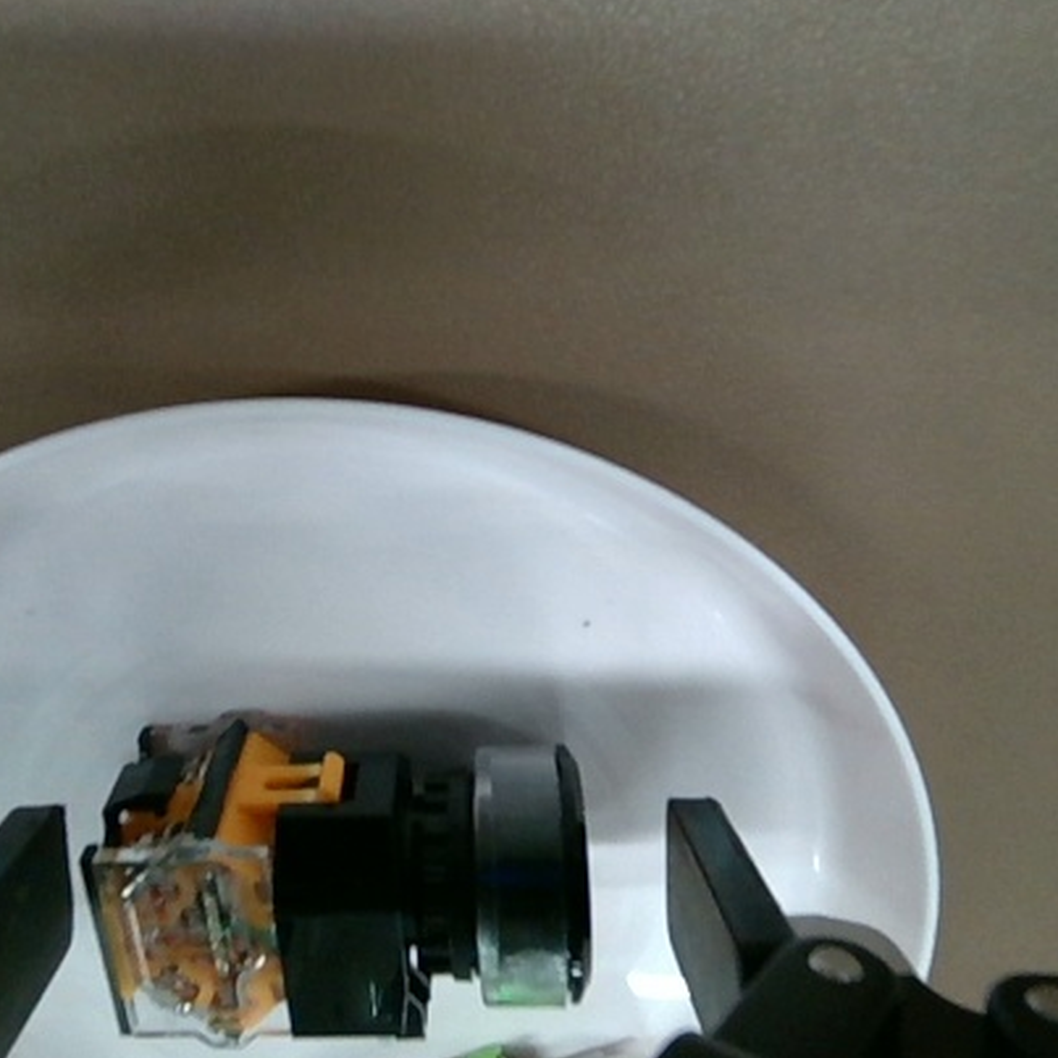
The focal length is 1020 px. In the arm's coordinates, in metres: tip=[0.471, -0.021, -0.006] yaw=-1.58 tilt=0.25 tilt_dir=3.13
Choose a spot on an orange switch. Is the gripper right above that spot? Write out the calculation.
Orange switch: pixel (337, 883)
Where the gripper would land: (366, 820)
Offset right in the picture ≈ -0.002 m
Offset up in the picture ≈ 0.014 m (as if seen from straight overhead; perspective puts the point's pixel below the landing spot)
Picture right, in the arm's axes = (cos(yaw), sin(yaw)) = (cos(-1.58), sin(-1.58)) = (-0.009, -1.000)
Picture up, in the arm's axes = (-sin(yaw), cos(yaw)) = (1.000, -0.009)
Move = offset right × picture right + offset up × picture up = -0.002 × (-0.009, -1.000) + 0.014 × (1.000, -0.009) = (0.014, 0.002) m
Goal = tip + move = (0.471, -0.021) + (0.014, 0.002) = (0.485, -0.019) m
Distance to move = √(0.014² + 0.002²) = 0.014 m
Lined up (within 0.02 m)? 0.014 < 0.02, so yes
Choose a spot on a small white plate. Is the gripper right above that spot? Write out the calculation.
Small white plate: pixel (300, 500)
Where the gripper would land: (366, 820)
Offset right in the picture ≈ -0.007 m
Offset up in the picture ≈ 0.058 m
Picture right, in the arm's axes = (cos(yaw), sin(yaw)) = (cos(-1.58), sin(-1.58)) = (-0.009, -1.000)
Picture up, in the arm's axes = (-sin(yaw), cos(yaw)) = (1.000, -0.009)
Move = offset right × picture right + offset up × picture up = -0.007 × (-0.009, -1.000) + 0.058 × (1.000, -0.009) = (0.058, 0.006) m
Goal = tip + move = (0.471, -0.021) + (0.058, 0.006) = (0.529, -0.015) m
Distance to move = √(0.058² + 0.006²) = 0.058 m
Lined up (within 0.02 m)? 0.058 ≥ 0.02, so no
